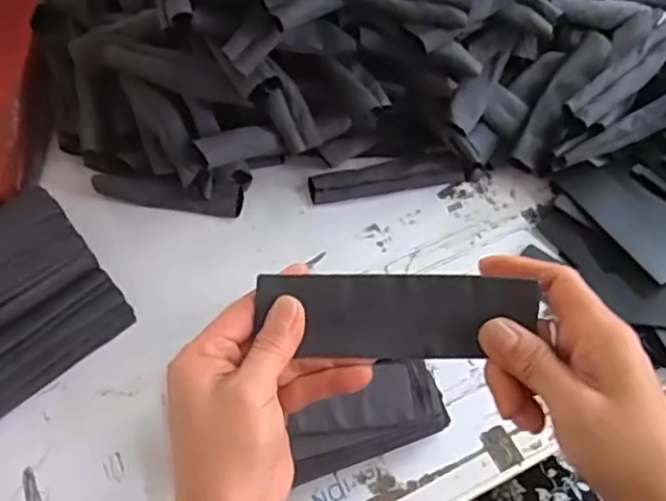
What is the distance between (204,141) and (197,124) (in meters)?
0.04

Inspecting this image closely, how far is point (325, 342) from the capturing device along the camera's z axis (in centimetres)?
34.1

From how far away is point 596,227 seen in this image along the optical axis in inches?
22.82

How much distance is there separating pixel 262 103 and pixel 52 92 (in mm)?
269

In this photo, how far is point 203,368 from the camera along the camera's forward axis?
320mm

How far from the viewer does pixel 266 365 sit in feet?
1.06

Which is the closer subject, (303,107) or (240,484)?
(240,484)

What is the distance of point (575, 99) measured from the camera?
60.1cm

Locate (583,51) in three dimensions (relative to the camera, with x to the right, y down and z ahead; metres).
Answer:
(0.247, -0.196, 0.627)

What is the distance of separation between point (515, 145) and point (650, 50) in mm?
159

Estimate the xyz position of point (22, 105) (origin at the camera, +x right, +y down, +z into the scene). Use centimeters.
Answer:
(-32.6, -15.2, 66.7)

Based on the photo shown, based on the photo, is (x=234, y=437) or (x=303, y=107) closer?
(x=234, y=437)

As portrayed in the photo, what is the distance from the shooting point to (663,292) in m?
0.55

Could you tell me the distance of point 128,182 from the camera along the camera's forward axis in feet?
2.10

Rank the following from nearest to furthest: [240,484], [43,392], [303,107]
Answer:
1. [240,484]
2. [43,392]
3. [303,107]

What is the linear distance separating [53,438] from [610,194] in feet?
1.77

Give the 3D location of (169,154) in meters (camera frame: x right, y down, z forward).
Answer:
(-0.158, -0.093, 0.615)

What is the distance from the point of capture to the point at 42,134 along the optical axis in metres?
0.68

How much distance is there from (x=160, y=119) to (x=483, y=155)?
0.31m

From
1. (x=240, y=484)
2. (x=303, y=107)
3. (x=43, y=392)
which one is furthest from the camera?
(x=303, y=107)

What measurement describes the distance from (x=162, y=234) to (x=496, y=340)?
0.39m

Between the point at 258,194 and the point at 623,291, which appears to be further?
the point at 258,194

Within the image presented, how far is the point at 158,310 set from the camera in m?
0.58
